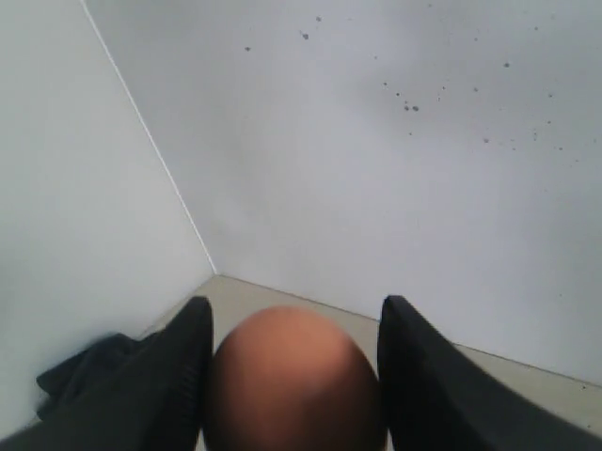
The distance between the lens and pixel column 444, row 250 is 0.522 m.
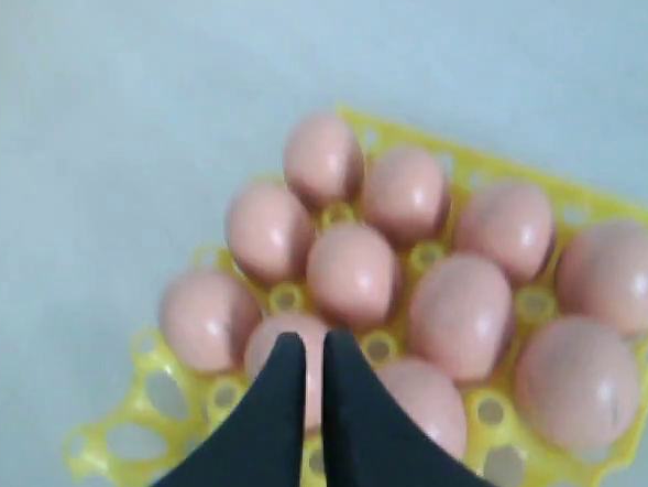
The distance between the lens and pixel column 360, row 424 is 0.082 m.
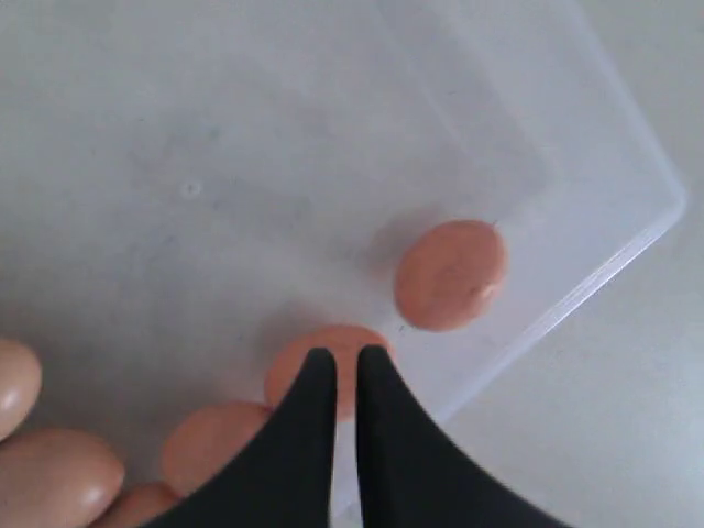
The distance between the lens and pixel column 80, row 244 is 0.230 m.
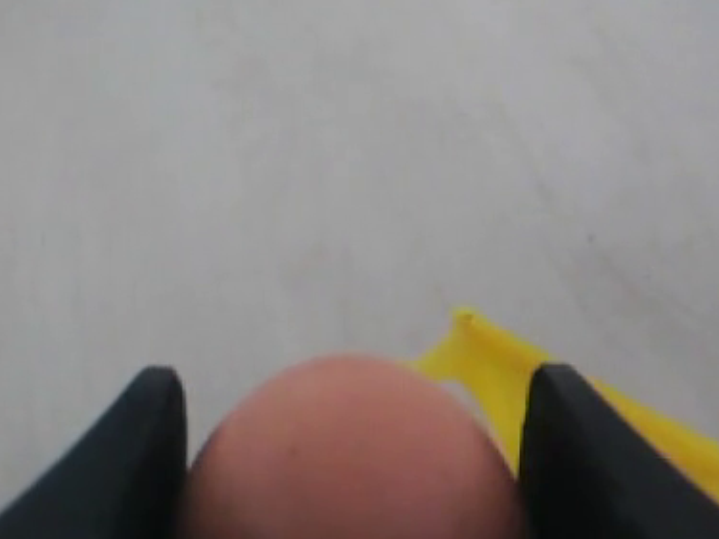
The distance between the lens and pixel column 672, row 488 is 0.090 m.
